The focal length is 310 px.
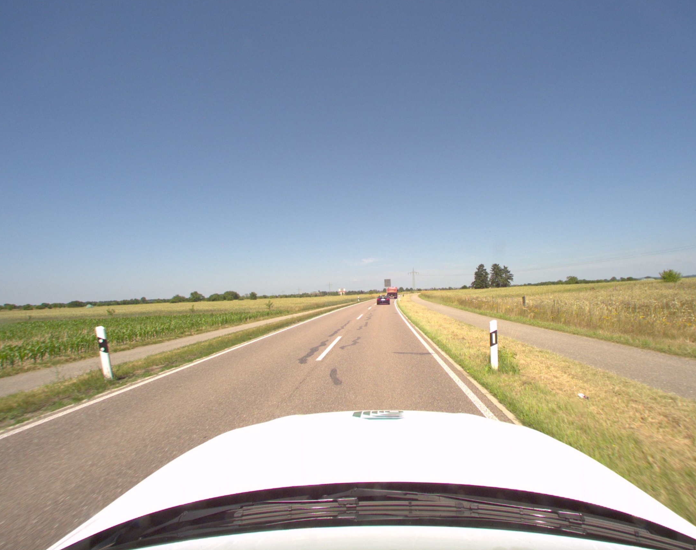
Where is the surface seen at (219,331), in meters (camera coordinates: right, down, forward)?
(-7.86, 3.47, 19.88)

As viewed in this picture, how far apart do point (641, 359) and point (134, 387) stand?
11.0m

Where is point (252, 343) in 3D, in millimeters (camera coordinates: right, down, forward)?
(-3009, 2182, 10130)

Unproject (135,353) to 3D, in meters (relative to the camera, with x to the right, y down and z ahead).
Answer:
(-7.77, 2.90, 12.05)

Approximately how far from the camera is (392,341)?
9.78m

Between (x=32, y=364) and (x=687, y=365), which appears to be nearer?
(x=687, y=365)

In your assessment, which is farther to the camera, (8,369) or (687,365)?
(8,369)

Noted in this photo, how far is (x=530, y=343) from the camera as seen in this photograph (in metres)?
10.1

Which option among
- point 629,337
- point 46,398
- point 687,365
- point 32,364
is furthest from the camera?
point 32,364

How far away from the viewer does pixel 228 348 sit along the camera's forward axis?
9330mm

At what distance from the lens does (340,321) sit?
17.5 metres

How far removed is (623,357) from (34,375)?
15.7 m

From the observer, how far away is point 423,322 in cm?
1497

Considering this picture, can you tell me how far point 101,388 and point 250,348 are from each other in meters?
3.77

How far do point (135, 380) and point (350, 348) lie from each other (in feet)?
15.7

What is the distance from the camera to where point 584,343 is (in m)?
9.49

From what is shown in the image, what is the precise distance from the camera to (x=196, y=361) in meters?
7.60

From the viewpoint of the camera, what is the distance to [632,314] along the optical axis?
41.8 ft

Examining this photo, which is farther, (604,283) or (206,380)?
(604,283)

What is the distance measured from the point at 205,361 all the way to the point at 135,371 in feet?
4.32

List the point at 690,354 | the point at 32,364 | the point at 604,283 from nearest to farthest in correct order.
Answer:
the point at 690,354 < the point at 32,364 < the point at 604,283

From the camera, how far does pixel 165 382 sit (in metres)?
5.84

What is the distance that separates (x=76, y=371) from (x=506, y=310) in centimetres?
2284
